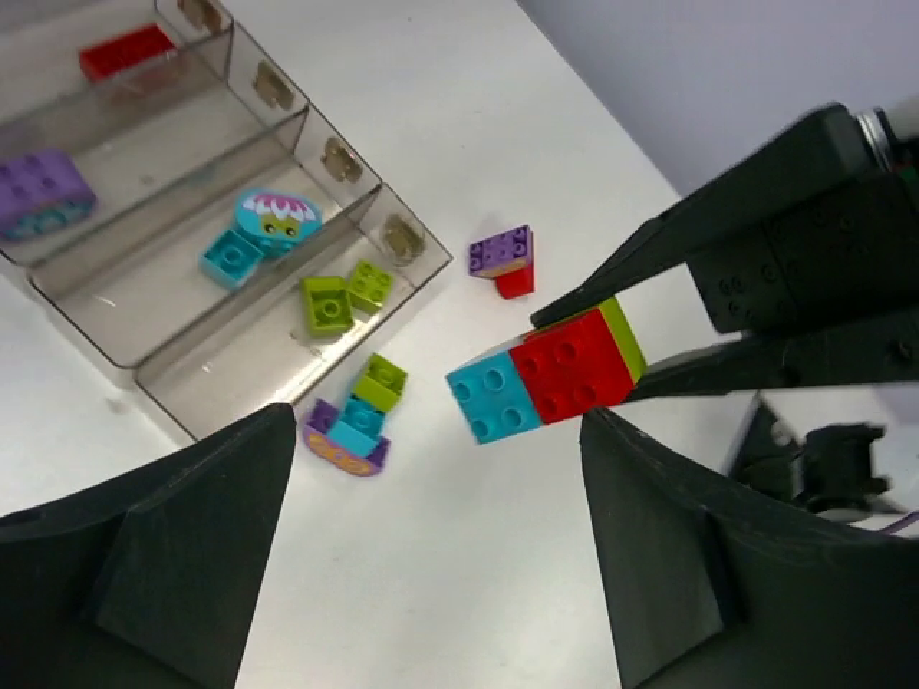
Input: How far off are the gripper fingertips from the spot at x=35, y=187?
Output: 33.3 centimetres
Input: gap between jaw tips and the spot at x=127, y=50?
Output: 41.8 centimetres
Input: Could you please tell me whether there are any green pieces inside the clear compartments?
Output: Yes, there are.
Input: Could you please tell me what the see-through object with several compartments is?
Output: A clear divided storage tray
Input: Please report the left/right offset of the spot at x=216, y=388 from the gripper.
Output: 16.1 centimetres left
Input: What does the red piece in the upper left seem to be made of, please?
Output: Plastic
Input: fingertips to the spot at x=216, y=388, forward component along the tool axis only?
Output: 14.6 centimetres
